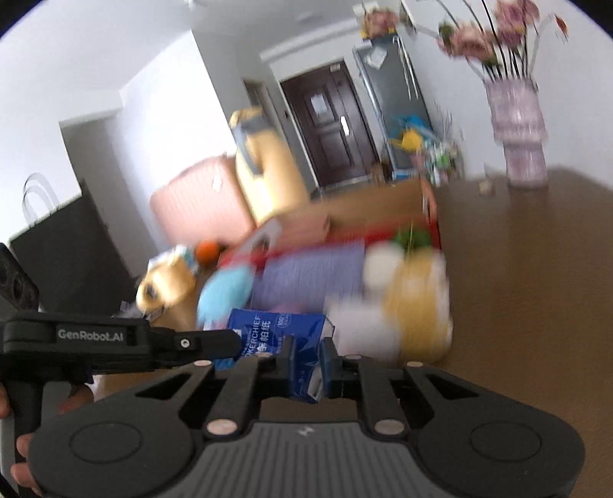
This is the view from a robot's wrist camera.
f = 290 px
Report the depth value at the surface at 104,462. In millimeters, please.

38 mm.

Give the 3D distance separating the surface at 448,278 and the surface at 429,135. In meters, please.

2.269 m.

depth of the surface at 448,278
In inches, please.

12.3 in.

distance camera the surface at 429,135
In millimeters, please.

2041 mm.

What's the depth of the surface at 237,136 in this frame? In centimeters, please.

51.7 cm.

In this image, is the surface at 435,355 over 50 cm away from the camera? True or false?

False.

